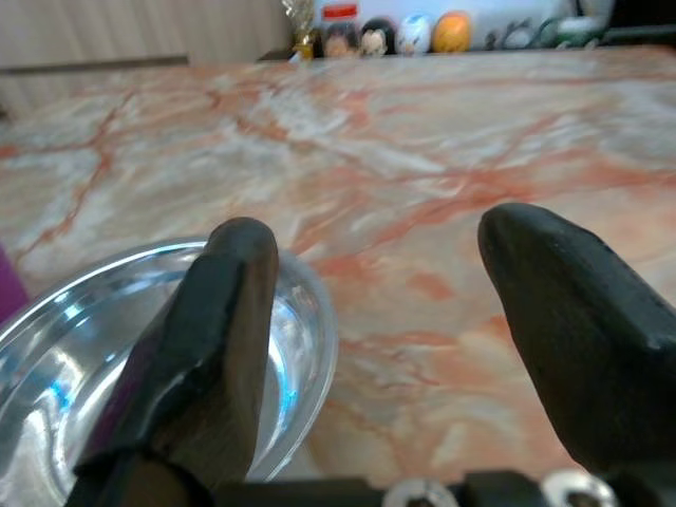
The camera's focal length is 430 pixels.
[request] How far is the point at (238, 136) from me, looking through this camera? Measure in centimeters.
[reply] 52.0 cm.
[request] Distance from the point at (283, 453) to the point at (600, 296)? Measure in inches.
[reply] 4.4 in.
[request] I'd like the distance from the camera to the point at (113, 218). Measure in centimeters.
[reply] 37.5 cm.
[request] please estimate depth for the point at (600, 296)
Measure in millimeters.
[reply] 64 mm.
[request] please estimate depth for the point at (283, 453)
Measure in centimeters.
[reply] 13.9 cm.
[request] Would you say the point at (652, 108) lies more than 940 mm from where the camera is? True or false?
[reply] False.
